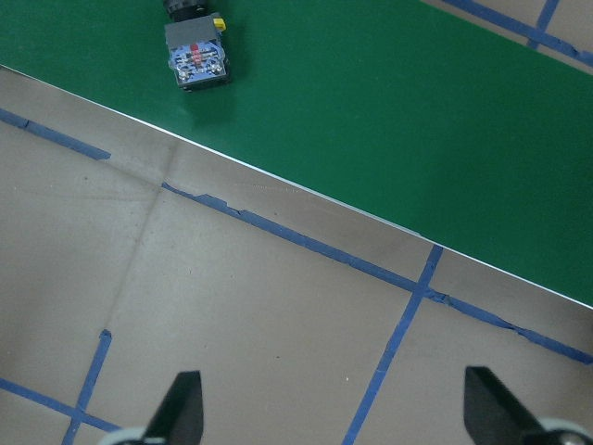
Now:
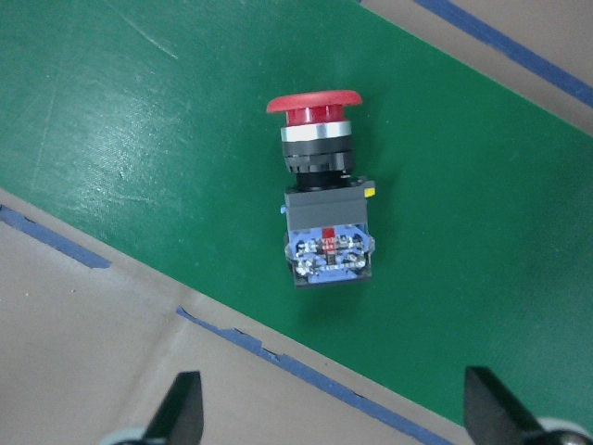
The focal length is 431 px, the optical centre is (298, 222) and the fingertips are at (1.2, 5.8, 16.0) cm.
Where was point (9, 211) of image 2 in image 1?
[34, 125]
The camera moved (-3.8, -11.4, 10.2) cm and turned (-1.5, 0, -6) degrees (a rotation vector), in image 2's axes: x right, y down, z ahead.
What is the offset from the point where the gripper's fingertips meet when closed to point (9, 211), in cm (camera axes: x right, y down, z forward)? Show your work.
Match in image 1: (34, 125)
Lens distortion: small
With the camera's turn undone = (34, 125) rotated by (1.5, 0, 6) degrees = (44, 86)
Shift in y = 86 - 211 = -125 px
Pixels from centre = 86 - 222 = -136 px
Depth = (focal length * move down - pixels from centre * move ahead) / shift = (431 * (-11.4) - (-136) * 10.2) / (-125) = (-4913.4 - (-1387.2)) / (-125) = -3526.2 / (-125) = 28.2 cm
Right of the camera = (x - centre x) * depth / focal length = (9 - 298) * 28.2 / 431 = -18.9 cm
Down from the camera = (y - centre y) * depth / focal length = (211 - 222) * 28.2 / 431 = -0.7 cm
From the fingertips = (right, down, depth) - fingertips = (-18.9, -0.7, 28.2) - (1.2, 5.8, 16.0) = (-20.1, -6.5, 12.2) cm
If I closed now, would that point be between the fingertips? no
